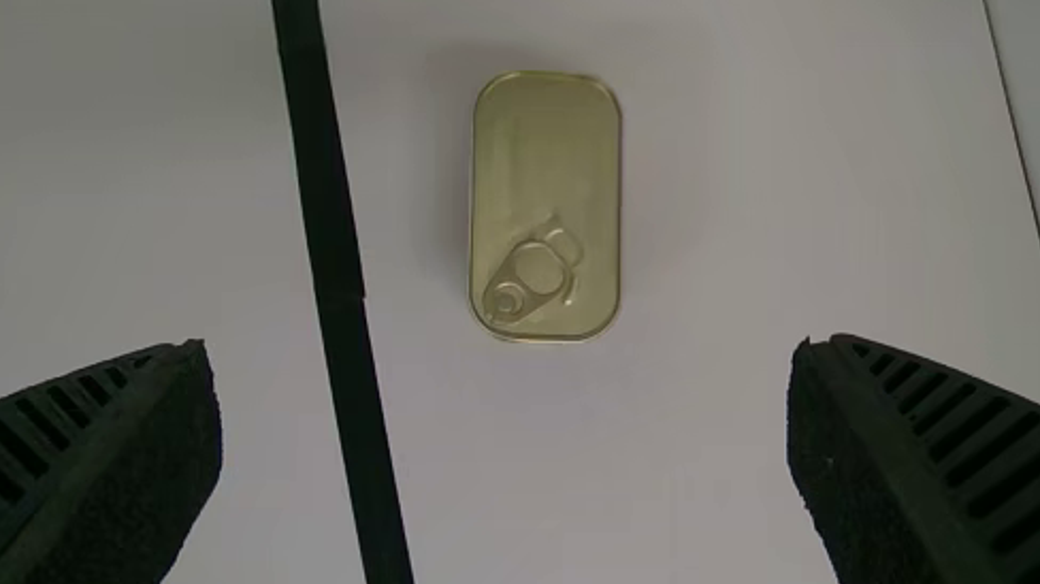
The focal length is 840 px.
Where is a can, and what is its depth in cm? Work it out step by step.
Pixel: (546, 126)
Opposite edges: (543, 339), (546, 73)
Span in the image = sqrt((546 - 543)^2 + (339 - 73)^2) = 266 px
Physical span ≈ 9.9 cm
Distance = focal length * physical span / span in the image = 840 * 9.9 / 266 = 31.3 cm
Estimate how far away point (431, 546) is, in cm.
33.3
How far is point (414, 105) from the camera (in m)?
0.353
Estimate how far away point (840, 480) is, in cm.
9.7
